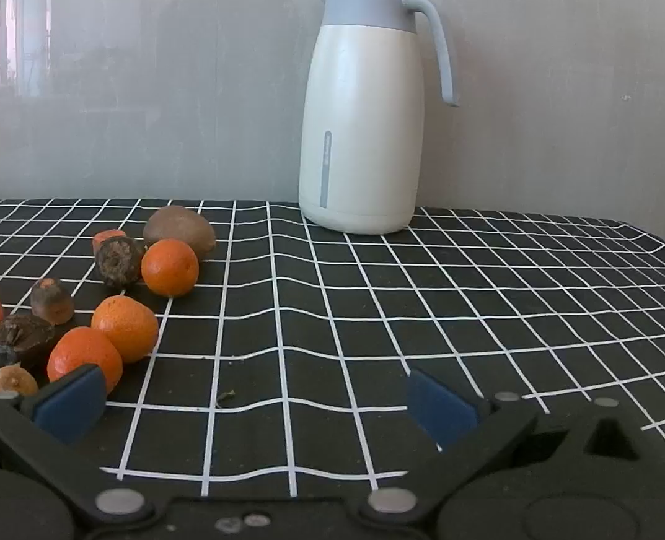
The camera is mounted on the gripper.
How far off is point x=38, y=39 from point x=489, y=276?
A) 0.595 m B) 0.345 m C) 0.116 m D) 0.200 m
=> A
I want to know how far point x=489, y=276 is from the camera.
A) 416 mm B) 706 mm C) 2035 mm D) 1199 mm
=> A
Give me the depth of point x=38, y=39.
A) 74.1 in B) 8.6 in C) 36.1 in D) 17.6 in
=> D
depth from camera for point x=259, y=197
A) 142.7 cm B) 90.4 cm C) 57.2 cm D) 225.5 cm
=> C
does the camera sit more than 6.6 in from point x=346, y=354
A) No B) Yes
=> B
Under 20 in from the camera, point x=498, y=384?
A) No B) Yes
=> B
